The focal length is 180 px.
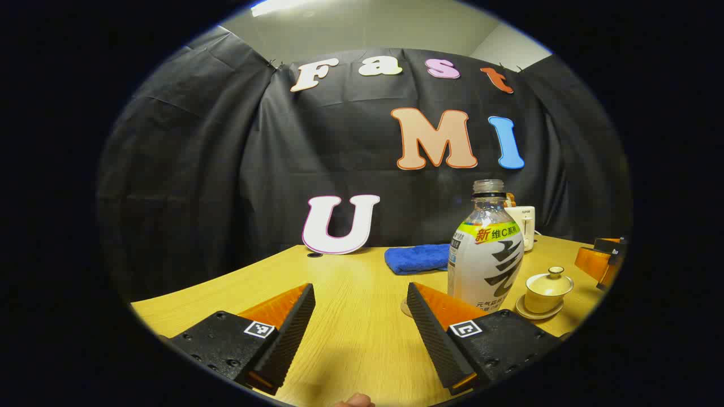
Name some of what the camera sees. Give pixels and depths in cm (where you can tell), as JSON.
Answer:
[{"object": "water bottle", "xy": [486, 254]}, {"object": "wooden worktop", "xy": [350, 338], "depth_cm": 17.4}, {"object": "round coaster", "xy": [405, 308]}, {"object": "folded blue towel", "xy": [417, 258], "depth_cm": 45.3}, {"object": "white toaster", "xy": [523, 224]}, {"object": "knobbed lid", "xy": [550, 280]}]

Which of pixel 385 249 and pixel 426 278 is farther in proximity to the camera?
pixel 385 249

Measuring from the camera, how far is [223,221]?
661mm

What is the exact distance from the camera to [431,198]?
2.308ft

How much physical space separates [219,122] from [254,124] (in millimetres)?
213

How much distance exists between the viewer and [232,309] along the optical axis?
0.196 metres

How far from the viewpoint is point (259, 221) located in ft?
2.433

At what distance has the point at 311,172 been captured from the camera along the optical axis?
2.506 feet

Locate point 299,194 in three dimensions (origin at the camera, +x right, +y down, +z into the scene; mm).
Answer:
(-271, -58, 757)

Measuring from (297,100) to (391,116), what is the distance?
20.25 inches

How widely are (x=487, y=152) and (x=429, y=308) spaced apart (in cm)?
84.9

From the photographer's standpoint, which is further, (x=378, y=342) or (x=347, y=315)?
(x=347, y=315)

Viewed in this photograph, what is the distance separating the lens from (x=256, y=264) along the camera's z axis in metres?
0.454

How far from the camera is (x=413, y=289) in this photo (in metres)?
0.128

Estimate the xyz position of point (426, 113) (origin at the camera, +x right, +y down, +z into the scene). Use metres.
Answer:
(0.313, -0.507, 0.722)

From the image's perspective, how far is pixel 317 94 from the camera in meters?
0.781

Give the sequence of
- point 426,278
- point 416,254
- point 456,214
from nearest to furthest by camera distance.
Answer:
point 426,278
point 416,254
point 456,214

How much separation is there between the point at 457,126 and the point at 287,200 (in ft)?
2.841
